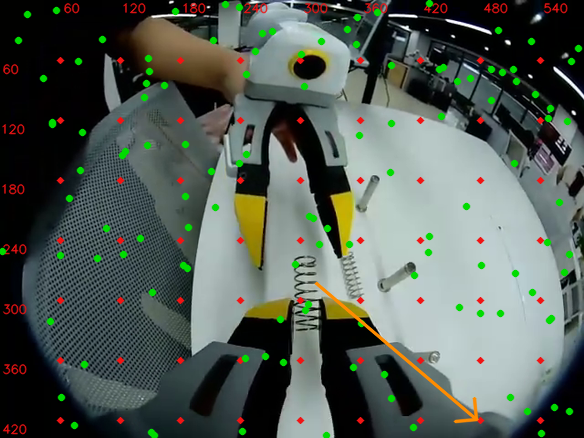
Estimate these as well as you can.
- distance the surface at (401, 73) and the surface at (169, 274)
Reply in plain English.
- Roughly 569.8cm in a straight line.
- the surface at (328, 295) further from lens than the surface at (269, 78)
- Yes.
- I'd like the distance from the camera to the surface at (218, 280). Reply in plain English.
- It's 18.6cm away.
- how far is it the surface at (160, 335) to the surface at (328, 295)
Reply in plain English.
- About 19.4cm, straight-line.
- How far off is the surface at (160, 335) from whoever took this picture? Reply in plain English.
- That's 13.9cm.
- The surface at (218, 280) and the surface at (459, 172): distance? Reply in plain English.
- Somewhere around 55.3cm.
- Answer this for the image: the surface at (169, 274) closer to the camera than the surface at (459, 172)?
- Yes.
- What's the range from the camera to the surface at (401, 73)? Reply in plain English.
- 346.6cm from the camera.
